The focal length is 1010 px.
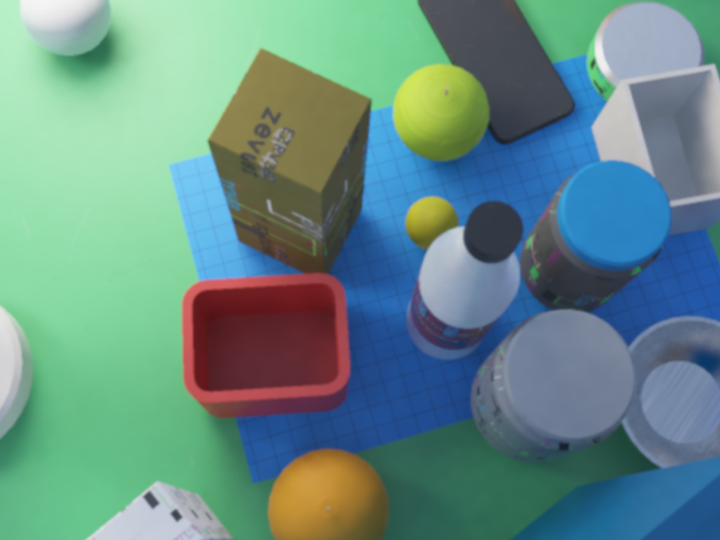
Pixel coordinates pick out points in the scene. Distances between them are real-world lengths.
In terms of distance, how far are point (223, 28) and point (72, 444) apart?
34.3 centimetres

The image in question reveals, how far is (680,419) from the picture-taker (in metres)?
0.73

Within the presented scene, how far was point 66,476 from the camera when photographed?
2.342ft

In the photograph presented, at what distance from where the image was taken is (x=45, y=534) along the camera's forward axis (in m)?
0.70

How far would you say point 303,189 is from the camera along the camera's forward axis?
56.5 cm

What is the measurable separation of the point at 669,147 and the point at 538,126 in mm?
104

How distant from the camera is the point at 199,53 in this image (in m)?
0.80

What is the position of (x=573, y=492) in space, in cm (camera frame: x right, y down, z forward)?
(14.9, 15.5, 70.2)

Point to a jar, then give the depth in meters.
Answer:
(596, 236), 0.629 meters

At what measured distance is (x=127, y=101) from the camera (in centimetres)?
78.8

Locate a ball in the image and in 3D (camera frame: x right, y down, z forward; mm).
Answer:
[429, 220], at (51, -36, 728)

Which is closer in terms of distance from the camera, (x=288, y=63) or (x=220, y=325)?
(x=288, y=63)

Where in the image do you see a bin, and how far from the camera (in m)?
(679, 142), 0.788 m

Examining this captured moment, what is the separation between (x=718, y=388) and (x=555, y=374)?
19.7 cm

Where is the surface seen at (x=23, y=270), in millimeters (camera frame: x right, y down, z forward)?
(-251, 0, 751)

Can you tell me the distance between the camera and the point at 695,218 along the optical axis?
735 mm

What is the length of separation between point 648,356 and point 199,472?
33.5cm

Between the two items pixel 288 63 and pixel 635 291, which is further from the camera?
pixel 635 291

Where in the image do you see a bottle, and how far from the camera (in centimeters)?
[466, 282], 57.8 centimeters

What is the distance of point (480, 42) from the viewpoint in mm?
800
